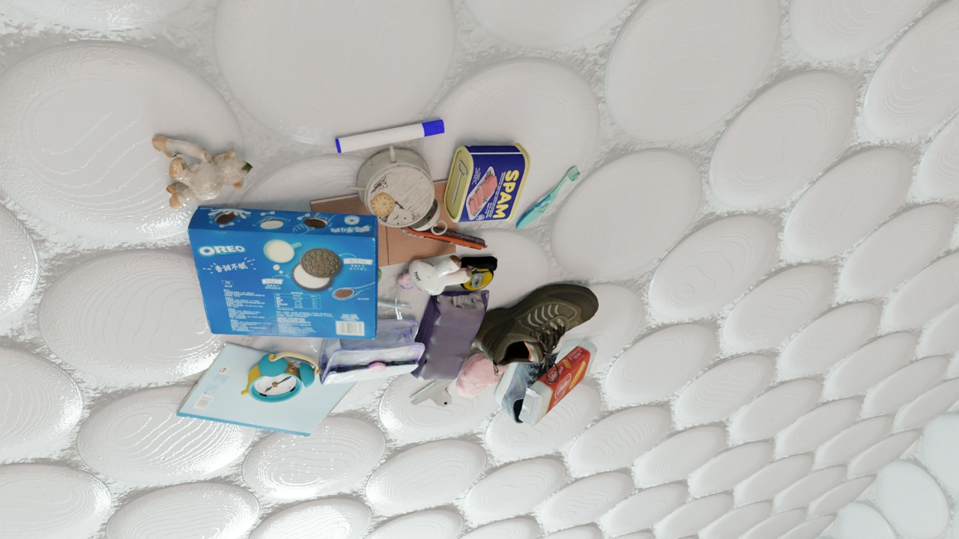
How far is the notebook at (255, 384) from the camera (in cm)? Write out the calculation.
Opposite edges: (178, 415), (353, 383)
Actual size across the view ~ 30.4 cm
Size in the image = sqrt((353 - 178)**2 + (415 - 383)**2) = 178 px
Focal length ~ 690 px
Distance from the camera = focal length * actual size / size in the image = 690 * 30.4 / 178 = 117.8 cm
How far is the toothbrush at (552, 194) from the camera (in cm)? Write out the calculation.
Opposite edges: (578, 168), (518, 229)
Actual size across the view ~ 13.2 cm
Size in the image = sqrt((578 - 518)**2 + (229 - 168)**2) = 86 px
Distance from the camera = focal length * actual size / size in the image = 690 * 13.2 / 86 = 105.9 cm
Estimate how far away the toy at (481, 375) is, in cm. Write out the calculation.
Opposite edges: (484, 353), (463, 397)
Actual size across the view ~ 9.2 cm
Size in the image = sqrt((484 - 463)**2 + (397 - 353)**2) = 49 px
Distance from the camera = focal length * actual size / size in the image = 690 * 9.2 / 49 = 129.6 cm
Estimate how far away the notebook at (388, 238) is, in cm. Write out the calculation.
Opposite edges: (310, 209), (445, 188)
Actual size across the view ~ 20.0 cm
Size in the image = sqrt((445 - 310)**2 + (209 - 188)**2) = 137 px
Distance from the camera = focal length * actual size / size in the image = 690 * 20.0 / 137 = 100.7 cm
